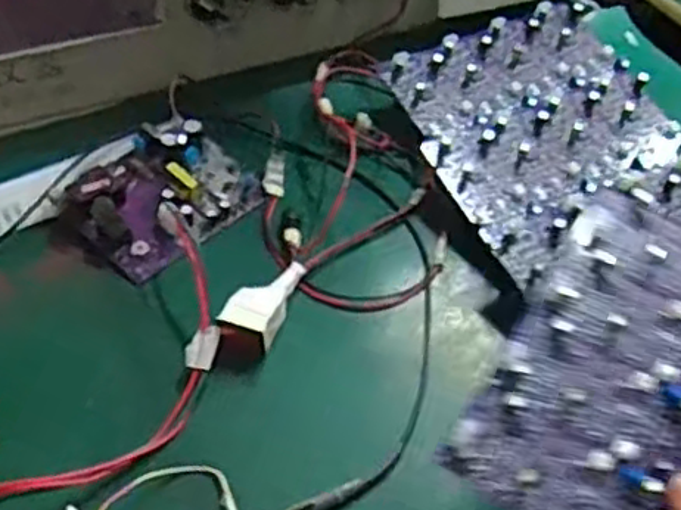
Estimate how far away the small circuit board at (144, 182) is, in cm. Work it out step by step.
Opposite edges: (87, 251), (223, 147)
Actual span ≈ 12.0 cm
Span in pixels = √((223 − 87)² + (251 − 147)²) = 171 px
Focal length ≈ 860 px
Depth = focal length × actual span / span in pixels = 860 × 12.0 / 171 = 60.4 cm
